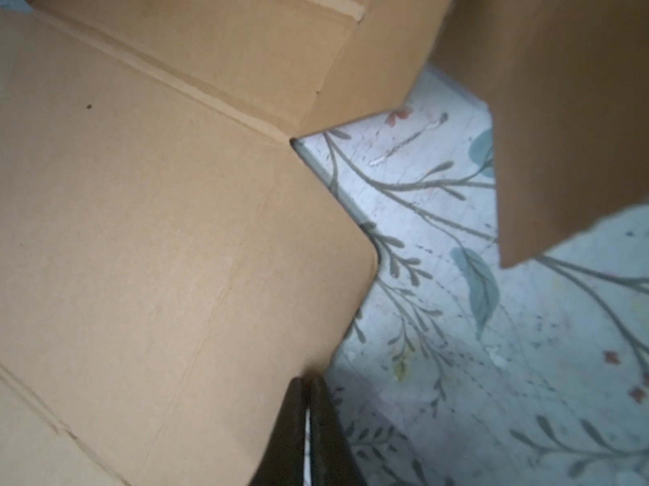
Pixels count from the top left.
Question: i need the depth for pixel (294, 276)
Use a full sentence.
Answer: In this image, the depth of pixel (294, 276) is roughly 100 millimeters.

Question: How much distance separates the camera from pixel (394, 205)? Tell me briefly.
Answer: Pixel (394, 205) is at a depth of 97 millimeters.

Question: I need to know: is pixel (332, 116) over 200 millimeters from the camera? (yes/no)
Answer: No.

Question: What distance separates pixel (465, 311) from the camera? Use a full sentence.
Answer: Seen from the camera, pixel (465, 311) lies at a depth of 93 millimeters.

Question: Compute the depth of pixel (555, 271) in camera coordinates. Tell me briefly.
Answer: Pixel (555, 271) has a depth from the camera of 88 millimeters.

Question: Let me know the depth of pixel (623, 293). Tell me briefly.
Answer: The camera's distance to pixel (623, 293) comes out to 85 millimeters.

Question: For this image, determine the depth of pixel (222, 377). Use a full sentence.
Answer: Relative to the camera, pixel (222, 377) sits at a depth of 105 millimeters.

